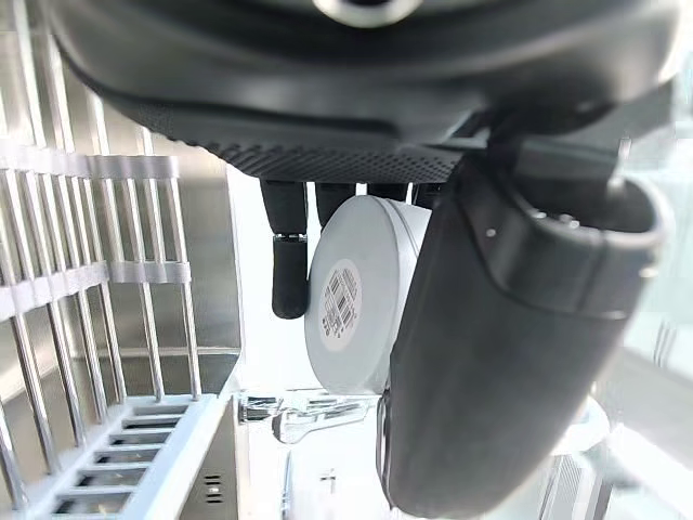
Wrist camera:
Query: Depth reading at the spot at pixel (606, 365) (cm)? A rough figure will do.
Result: 5 centimetres
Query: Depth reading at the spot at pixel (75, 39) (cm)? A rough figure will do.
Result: 4 centimetres
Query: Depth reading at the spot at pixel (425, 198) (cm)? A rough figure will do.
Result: 12 centimetres
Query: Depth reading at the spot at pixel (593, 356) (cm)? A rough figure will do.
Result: 5 centimetres
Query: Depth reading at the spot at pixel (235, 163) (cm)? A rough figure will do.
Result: 8 centimetres
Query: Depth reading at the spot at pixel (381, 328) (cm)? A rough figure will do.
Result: 8 centimetres
